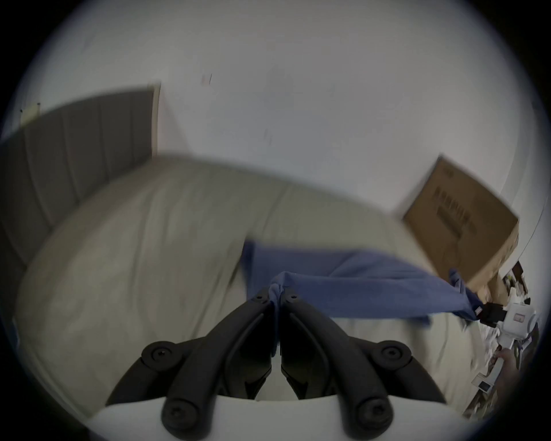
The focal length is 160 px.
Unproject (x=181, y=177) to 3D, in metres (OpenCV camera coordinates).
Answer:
(-0.331, -0.153, 0.500)

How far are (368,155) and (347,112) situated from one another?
0.23m

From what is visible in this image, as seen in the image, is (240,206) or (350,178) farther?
(350,178)

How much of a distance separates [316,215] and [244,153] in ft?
1.46

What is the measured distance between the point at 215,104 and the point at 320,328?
803 millimetres

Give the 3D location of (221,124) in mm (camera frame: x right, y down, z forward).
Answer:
(-243, -432, 623)

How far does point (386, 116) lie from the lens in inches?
20.71

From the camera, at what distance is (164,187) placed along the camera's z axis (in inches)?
17.09

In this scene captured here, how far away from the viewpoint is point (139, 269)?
0.23 metres

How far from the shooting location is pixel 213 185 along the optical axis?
509 mm

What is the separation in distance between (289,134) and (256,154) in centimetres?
17.5

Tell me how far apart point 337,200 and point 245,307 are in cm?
68.1

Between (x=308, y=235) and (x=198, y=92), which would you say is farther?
(x=198, y=92)

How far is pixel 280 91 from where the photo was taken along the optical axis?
52.4 cm

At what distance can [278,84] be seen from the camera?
1.659 ft

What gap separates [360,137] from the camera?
0.61 m

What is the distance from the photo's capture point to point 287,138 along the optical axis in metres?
0.65

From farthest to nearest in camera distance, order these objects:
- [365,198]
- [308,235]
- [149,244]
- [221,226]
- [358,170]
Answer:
[365,198], [358,170], [308,235], [221,226], [149,244]

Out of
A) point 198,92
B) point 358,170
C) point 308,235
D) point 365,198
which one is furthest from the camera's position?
point 365,198

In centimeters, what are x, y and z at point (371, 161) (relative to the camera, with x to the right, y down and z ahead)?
(46.4, -29.1, 67.3)

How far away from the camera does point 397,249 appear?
52.2 centimetres

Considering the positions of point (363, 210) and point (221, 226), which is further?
point (363, 210)

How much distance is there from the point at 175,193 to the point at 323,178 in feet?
2.10
